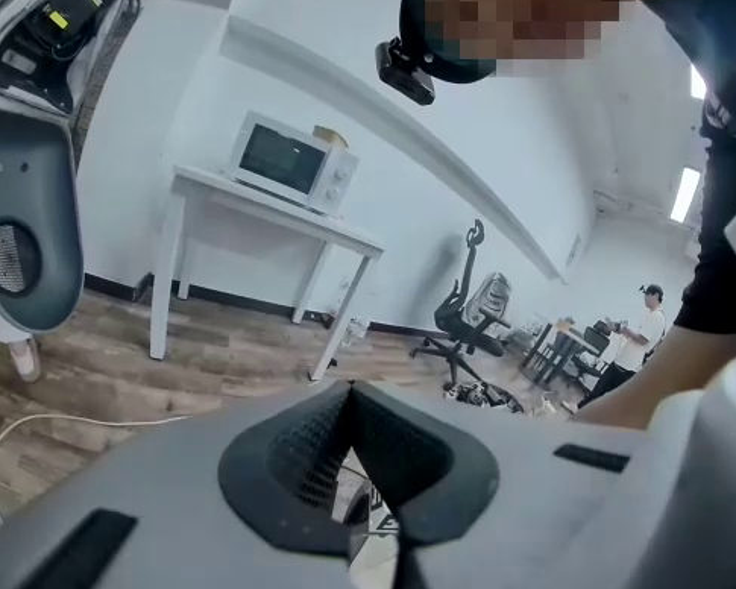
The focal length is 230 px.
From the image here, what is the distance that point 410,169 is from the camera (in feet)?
4.484

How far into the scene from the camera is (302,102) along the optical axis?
909 mm

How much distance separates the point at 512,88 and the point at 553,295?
3548 mm

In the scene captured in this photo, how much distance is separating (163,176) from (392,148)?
127.9cm

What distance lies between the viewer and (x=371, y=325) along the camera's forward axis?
1850mm

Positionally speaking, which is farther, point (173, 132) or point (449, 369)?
point (449, 369)

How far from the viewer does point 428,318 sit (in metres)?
2.180

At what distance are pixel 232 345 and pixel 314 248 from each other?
713 millimetres

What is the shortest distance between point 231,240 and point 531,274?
3.436 metres

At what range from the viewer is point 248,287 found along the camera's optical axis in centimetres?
126.1

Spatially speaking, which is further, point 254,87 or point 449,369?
point 449,369

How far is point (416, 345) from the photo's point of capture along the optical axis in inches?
79.11

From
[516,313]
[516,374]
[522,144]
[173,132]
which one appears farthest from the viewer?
[516,313]

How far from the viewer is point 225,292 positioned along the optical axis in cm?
121.2

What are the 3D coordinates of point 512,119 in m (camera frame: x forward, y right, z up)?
(1.365, 1.185, 1.354)

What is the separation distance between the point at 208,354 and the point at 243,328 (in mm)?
285

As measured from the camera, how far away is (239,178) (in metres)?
0.649

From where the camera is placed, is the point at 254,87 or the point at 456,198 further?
the point at 456,198

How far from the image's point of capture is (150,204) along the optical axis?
74.8 cm

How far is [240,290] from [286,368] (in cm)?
55.8

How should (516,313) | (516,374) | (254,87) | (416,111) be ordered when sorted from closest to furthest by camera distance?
1. (254,87)
2. (416,111)
3. (516,374)
4. (516,313)

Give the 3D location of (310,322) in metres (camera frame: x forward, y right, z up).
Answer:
(1.535, -0.393, -0.197)

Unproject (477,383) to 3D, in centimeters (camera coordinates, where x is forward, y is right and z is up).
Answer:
(155.0, 78.8, -64.7)
